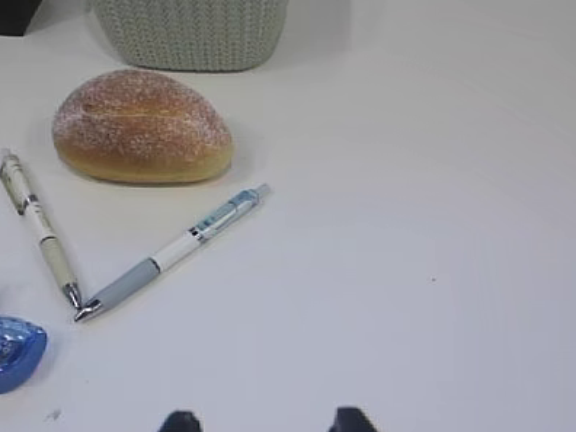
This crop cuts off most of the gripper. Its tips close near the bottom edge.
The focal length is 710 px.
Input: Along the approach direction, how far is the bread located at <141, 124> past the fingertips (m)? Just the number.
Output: 0.324
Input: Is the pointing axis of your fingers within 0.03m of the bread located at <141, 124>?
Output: No.
